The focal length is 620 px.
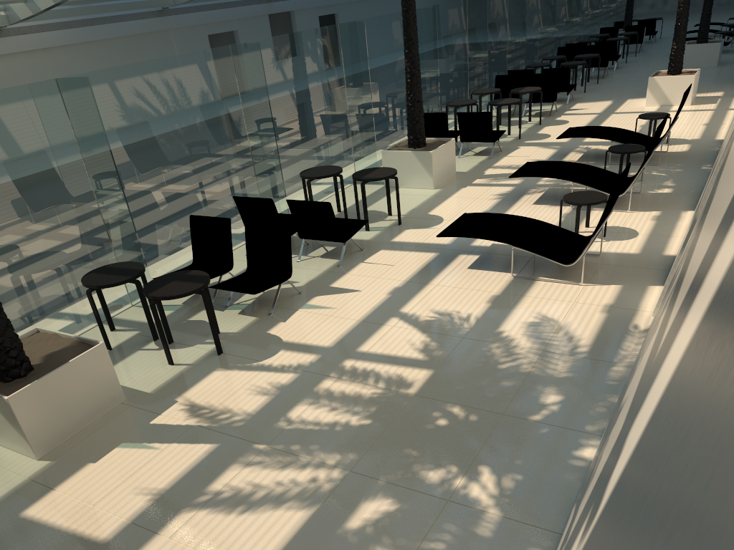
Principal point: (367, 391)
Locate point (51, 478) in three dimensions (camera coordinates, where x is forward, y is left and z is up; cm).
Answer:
(514, 260, -72)

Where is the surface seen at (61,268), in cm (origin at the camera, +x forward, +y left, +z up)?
(707, 346, 139)

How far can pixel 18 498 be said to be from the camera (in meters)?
4.98

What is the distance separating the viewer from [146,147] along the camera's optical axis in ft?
25.4

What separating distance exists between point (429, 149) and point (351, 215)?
203 cm

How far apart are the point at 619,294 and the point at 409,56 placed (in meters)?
6.16

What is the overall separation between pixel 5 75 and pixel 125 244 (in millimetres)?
14107

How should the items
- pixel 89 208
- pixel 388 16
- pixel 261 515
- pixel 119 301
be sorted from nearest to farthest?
pixel 261 515, pixel 89 208, pixel 119 301, pixel 388 16

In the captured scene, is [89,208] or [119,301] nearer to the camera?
[89,208]

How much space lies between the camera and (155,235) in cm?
813

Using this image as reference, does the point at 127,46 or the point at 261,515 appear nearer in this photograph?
the point at 261,515

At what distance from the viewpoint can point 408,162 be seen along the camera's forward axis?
11029mm

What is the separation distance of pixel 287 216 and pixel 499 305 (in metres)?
4.04

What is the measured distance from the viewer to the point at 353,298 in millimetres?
7503

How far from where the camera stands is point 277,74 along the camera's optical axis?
951cm

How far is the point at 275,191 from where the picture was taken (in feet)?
31.2

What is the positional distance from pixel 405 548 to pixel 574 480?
135 centimetres

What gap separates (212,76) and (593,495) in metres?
8.50

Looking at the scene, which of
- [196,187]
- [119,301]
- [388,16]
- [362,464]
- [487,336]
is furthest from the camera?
[388,16]

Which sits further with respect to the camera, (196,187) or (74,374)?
(196,187)

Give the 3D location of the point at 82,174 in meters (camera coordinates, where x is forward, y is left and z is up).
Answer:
(7.07, 3.22, 2.45)

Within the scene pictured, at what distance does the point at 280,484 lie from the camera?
15.7 feet

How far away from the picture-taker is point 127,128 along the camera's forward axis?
7.46m
